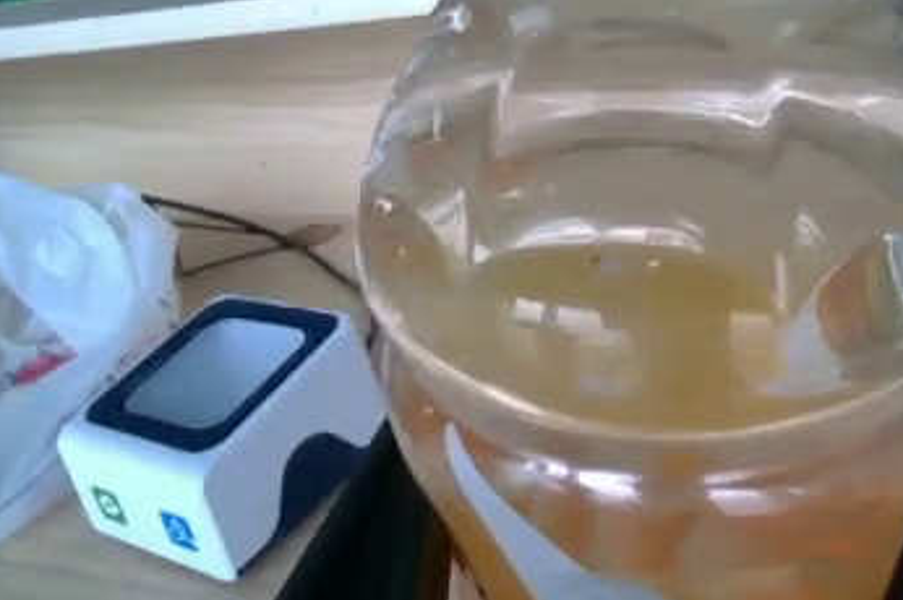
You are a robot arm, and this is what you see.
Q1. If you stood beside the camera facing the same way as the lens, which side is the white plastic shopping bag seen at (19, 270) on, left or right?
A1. Left.

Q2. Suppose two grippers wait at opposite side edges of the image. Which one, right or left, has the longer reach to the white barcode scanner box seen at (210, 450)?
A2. Right.

